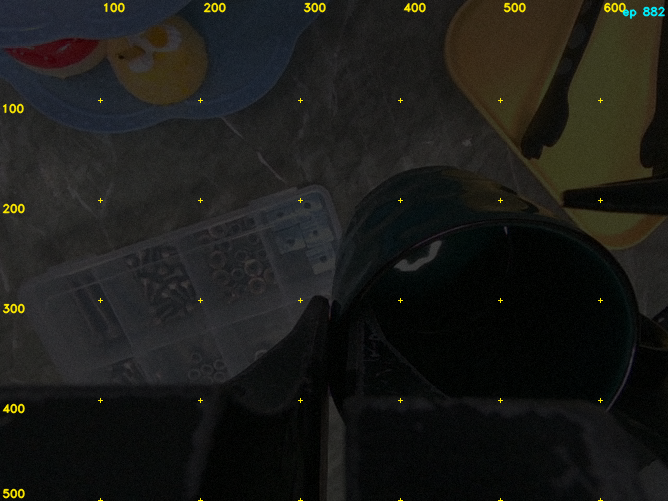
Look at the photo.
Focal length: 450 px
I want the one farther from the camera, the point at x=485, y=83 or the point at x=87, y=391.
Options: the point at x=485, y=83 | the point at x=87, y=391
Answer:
the point at x=485, y=83
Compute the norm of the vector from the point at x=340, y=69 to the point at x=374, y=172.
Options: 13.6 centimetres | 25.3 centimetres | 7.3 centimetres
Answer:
7.3 centimetres
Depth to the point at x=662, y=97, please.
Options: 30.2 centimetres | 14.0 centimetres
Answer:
30.2 centimetres
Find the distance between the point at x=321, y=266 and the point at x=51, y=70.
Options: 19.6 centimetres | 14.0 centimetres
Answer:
19.6 centimetres
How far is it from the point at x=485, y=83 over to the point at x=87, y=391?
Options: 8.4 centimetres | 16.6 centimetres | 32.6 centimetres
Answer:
32.6 centimetres
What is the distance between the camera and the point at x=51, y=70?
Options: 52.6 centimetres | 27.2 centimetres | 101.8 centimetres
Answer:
27.2 centimetres
